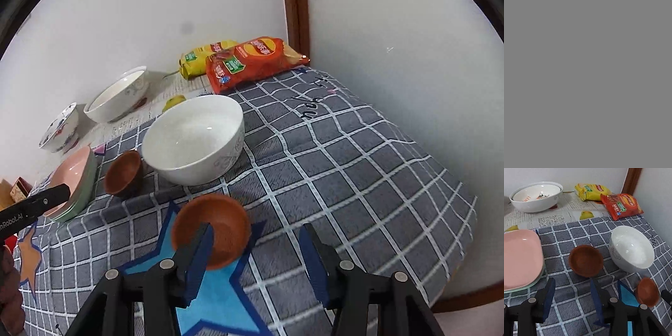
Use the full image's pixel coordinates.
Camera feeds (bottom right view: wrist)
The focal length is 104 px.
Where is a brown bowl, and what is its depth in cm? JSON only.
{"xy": [585, 260], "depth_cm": 22.1}
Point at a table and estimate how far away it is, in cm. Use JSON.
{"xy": [574, 327], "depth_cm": 15.5}
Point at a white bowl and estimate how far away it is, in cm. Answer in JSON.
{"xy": [632, 249], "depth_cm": 24.3}
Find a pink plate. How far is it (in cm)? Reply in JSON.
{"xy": [512, 257], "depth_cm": 20.8}
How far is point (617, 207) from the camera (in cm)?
31.1
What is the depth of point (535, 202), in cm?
26.1
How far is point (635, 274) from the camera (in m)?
0.226
